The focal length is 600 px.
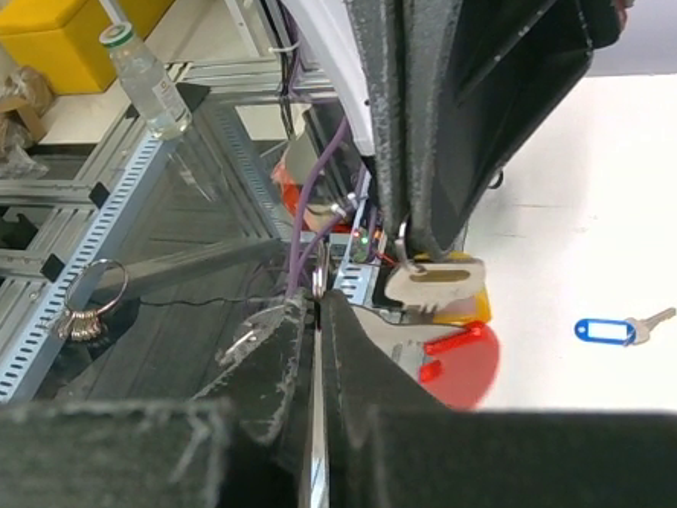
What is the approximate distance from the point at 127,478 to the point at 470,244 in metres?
0.599

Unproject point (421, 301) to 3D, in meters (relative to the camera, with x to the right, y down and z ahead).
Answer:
(0.020, 0.012, 0.148)

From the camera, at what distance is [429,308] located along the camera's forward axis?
0.160 m

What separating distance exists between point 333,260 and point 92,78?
216.6 cm

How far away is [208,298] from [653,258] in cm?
65.3

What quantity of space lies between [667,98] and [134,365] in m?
0.693

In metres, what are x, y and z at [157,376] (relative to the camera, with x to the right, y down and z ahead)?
(-0.233, 0.157, 0.765)

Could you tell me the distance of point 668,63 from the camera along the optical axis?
0.736 meters

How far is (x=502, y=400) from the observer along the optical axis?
0.509 metres

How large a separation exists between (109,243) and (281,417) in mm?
758

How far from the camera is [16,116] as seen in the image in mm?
2396

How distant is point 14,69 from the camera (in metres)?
2.462

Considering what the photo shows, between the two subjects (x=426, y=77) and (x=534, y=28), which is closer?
(x=426, y=77)

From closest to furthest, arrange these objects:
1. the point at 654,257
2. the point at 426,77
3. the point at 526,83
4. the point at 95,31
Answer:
the point at 426,77 → the point at 526,83 → the point at 654,257 → the point at 95,31

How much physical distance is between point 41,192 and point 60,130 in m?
1.787

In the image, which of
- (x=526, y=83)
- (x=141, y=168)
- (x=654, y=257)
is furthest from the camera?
(x=141, y=168)

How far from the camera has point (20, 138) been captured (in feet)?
7.716

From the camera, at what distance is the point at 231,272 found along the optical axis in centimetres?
103.4

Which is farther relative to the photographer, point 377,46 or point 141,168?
point 141,168

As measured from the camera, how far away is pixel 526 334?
53.7cm

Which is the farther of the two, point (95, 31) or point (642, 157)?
point (95, 31)

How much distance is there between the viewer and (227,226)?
1.044m

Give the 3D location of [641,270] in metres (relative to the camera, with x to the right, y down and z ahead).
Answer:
(0.276, 0.015, 0.545)
